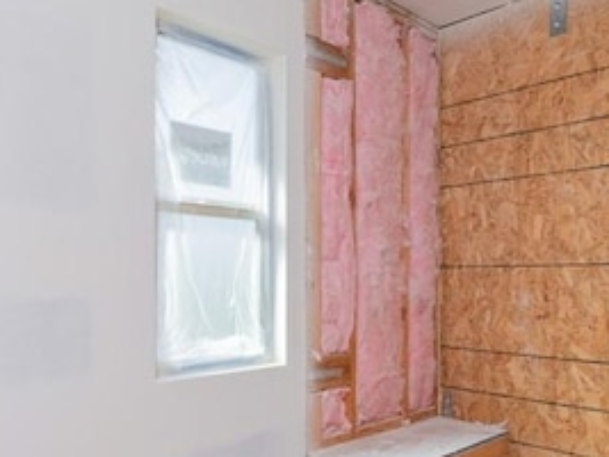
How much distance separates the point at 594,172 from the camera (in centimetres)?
300

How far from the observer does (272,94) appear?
8.59 ft

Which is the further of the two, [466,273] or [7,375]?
[466,273]

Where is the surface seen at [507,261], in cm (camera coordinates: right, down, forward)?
(104, 19, 324)

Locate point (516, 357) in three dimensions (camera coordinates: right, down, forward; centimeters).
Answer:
(108, 69, 316)

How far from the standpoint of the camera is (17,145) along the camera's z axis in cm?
166

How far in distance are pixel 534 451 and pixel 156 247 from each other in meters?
2.25

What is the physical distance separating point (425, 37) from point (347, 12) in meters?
0.71

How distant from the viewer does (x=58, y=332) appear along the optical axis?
1.71 m

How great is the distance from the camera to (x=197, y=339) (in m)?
2.22

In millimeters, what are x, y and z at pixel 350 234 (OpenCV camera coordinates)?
(196, 41, 2866)

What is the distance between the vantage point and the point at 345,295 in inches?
111

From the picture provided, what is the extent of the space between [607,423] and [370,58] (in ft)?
6.86

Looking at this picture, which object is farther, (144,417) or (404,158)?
(404,158)

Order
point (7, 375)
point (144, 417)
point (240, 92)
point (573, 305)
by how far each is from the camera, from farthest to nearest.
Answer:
1. point (573, 305)
2. point (240, 92)
3. point (144, 417)
4. point (7, 375)

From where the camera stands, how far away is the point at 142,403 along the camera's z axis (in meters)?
1.91

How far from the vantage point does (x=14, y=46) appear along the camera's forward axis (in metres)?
1.69

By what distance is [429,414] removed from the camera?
11.0ft

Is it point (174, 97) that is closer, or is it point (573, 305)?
point (174, 97)

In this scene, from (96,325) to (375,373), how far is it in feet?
5.26

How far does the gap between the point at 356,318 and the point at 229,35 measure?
141 centimetres

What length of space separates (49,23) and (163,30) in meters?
0.52

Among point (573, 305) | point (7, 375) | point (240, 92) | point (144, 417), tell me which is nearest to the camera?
point (7, 375)
